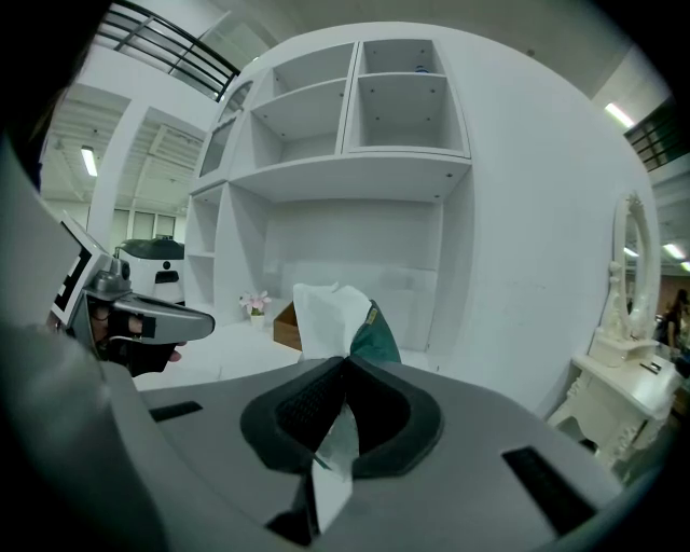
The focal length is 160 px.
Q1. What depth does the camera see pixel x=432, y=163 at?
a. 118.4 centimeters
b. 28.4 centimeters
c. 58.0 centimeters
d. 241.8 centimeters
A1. b.

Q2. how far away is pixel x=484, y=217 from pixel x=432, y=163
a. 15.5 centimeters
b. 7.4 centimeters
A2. a.

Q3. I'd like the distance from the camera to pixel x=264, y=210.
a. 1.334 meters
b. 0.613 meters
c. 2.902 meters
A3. b.

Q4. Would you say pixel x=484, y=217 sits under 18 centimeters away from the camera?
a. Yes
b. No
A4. b.

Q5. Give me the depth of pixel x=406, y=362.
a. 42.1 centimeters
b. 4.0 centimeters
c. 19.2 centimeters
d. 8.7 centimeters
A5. a.

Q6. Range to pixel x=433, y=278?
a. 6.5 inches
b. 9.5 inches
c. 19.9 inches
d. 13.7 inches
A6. c.

